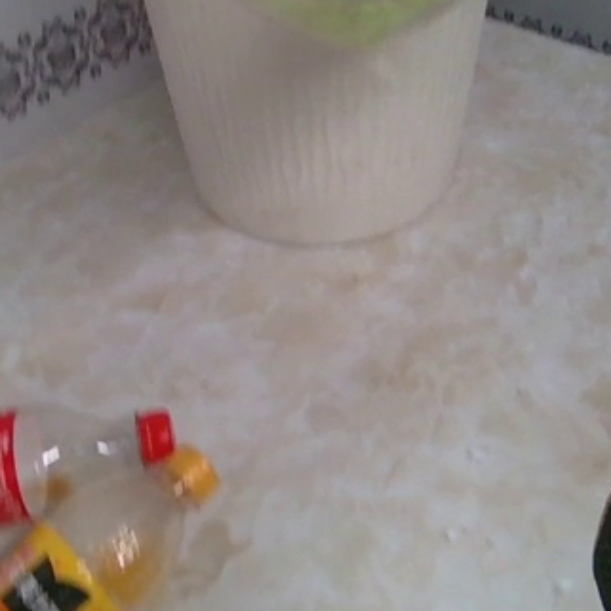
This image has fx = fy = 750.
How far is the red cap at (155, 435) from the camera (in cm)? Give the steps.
Real size ~ 2.7 cm
Edge pixels: (151, 410), (160, 458)
Apparent size = sqrt((160 - 151)**2 + (458 - 410)**2) = 49 px
Distance from the camera = focal length * real size / apparent size = 750 * 2.7 / 49 = 41.3 cm
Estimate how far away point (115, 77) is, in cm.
74.1
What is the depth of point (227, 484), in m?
0.424
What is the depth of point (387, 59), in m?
0.444
